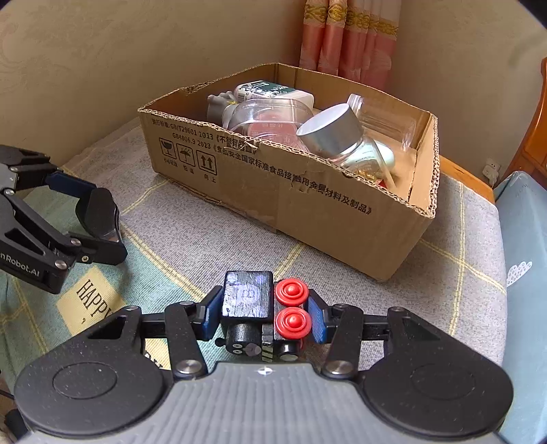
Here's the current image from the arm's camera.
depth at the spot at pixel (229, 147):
6.6 inches.
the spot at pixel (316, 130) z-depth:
5.2 inches.
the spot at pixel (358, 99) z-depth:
10.4 inches.
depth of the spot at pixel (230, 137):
6.4 inches.
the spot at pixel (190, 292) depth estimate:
6.7 inches.
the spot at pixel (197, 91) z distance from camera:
9.5 inches.
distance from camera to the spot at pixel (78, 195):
7.7 inches.
